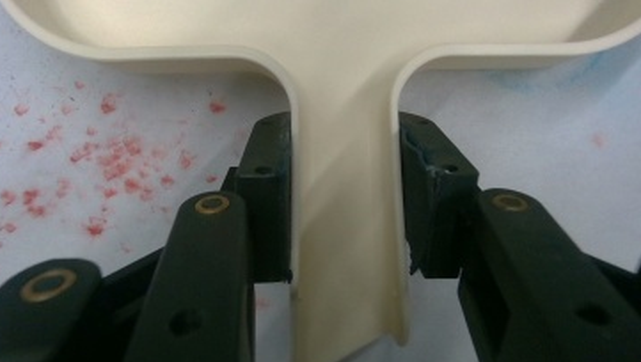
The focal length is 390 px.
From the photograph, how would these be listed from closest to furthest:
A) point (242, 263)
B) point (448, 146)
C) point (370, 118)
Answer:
1. point (242, 263)
2. point (448, 146)
3. point (370, 118)

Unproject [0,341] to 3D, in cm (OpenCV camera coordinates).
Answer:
(-3.6, 1.8, 4.3)

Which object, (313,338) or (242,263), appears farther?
(313,338)

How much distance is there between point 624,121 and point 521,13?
0.150ft

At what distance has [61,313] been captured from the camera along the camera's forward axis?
0.152ft

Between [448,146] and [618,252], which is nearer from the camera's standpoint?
[448,146]

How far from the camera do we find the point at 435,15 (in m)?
0.104

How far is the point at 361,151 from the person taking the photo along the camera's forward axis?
4.06 inches

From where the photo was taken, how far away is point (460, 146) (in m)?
0.114

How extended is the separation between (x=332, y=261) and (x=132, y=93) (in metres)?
0.077

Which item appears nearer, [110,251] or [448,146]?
[448,146]

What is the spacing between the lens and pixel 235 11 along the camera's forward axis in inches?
4.12

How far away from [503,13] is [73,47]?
0.363 feet

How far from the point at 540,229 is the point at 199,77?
0.313ft

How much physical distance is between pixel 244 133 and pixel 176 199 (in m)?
0.028

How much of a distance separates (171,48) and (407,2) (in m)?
0.063

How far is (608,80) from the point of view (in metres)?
0.113

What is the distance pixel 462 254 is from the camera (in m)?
0.077

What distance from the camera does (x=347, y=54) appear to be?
4.10 inches

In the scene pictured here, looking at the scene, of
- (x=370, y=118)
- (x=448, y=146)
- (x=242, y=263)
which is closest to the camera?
(x=242, y=263)

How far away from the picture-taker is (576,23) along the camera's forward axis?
0.341 ft

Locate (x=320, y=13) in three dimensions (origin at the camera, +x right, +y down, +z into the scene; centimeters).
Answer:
(0.0, -4.6, 10.4)

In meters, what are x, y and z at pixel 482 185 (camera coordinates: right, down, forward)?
(0.048, 0.001, 0.113)
